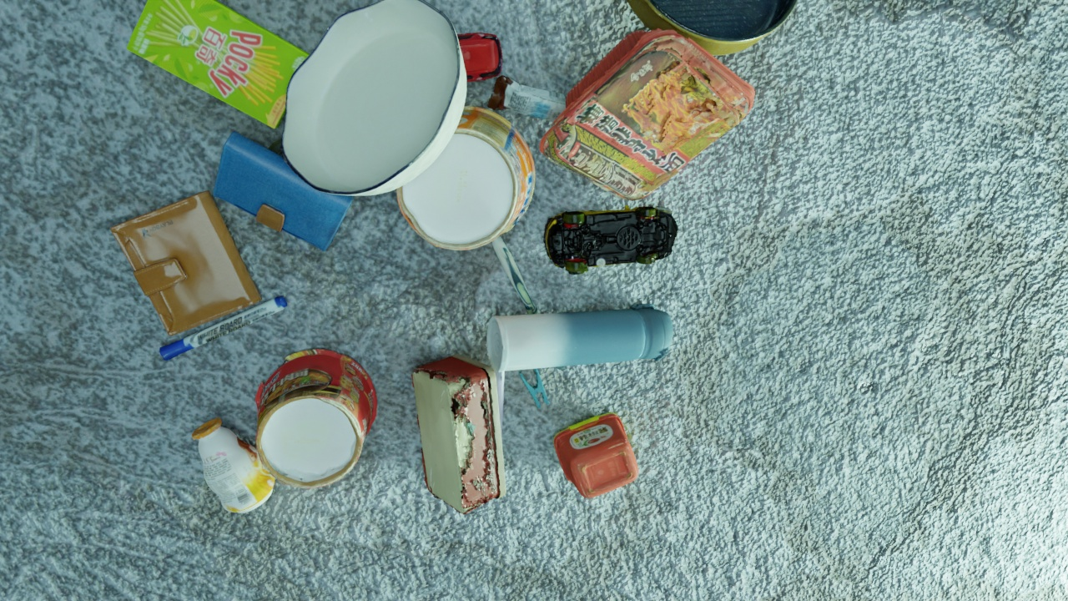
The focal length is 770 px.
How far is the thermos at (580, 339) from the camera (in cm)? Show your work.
Edge pixels: (486, 344), (673, 333)
True size across the line of sight ~ 21.9 cm
Apparent size = sqrt((673 - 486)**2 + (344 - 333)**2) = 187 px
Depth = focal length * true size / apparent size = 770 * 21.9 / 187 = 90.2 cm
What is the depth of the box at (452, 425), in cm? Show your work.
Edge pixels: (449, 356), (468, 512)
True size across the line of sight ~ 18.0 cm
Apparent size = sqrt((468 - 449)**2 + (512 - 356)**2) = 157 px
Depth = focal length * true size / apparent size = 770 * 18.0 / 157 = 88.3 cm
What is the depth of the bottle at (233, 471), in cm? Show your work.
Edge pixels: (202, 424), (258, 507)
True size across the line of sight ~ 11.4 cm
Apparent size = sqrt((258 - 202)**2 + (507 - 424)**2) = 100 px
Depth = focal length * true size / apparent size = 770 * 11.4 / 100 = 87.8 cm
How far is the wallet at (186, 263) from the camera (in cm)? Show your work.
Edge pixels: (159, 209), (214, 320)
True size across the line of sight ~ 13.2 cm
Apparent size = sqrt((214 - 159)**2 + (320 - 209)**2) = 124 px
Depth = focal length * true size / apparent size = 770 * 13.2 / 124 = 82.0 cm
